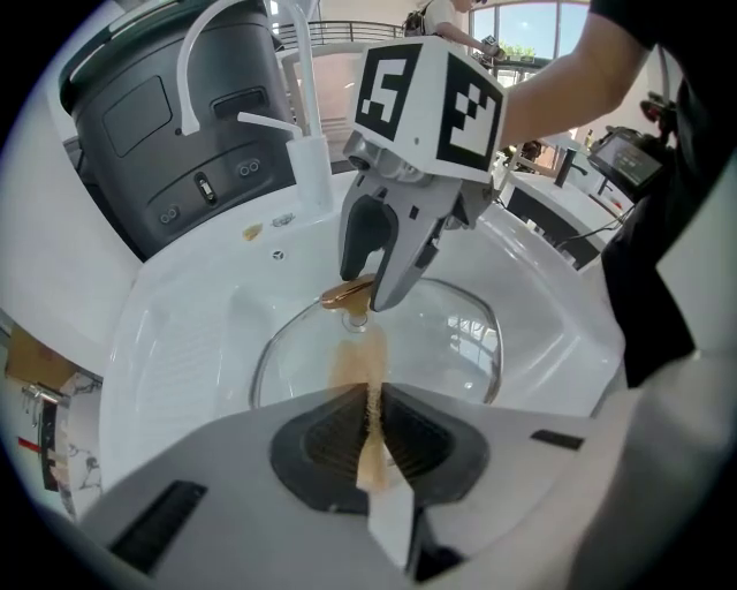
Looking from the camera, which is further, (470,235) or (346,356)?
(470,235)

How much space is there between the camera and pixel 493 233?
0.691 ft

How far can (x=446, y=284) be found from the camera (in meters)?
0.28

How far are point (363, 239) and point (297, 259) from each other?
161 mm

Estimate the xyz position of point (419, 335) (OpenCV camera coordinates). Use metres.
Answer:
(0.088, 0.073, 0.287)

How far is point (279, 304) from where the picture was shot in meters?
0.32

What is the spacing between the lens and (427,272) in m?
0.31

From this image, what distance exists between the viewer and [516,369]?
0.15m

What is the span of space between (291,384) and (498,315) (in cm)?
31.3

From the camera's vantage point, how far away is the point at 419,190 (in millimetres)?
101

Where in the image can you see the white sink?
[185,335]

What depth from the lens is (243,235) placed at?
0.824ft

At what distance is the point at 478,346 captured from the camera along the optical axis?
23.5 centimetres

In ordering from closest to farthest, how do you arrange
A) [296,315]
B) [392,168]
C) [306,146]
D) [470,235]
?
[392,168] < [306,146] < [470,235] < [296,315]

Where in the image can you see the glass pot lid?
(449, 347)

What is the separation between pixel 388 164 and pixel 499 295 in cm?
20.5

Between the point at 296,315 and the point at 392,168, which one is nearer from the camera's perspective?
the point at 392,168

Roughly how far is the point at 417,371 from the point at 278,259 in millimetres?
296

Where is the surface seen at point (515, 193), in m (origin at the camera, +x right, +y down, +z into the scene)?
(0.491, -0.339, 0.427)
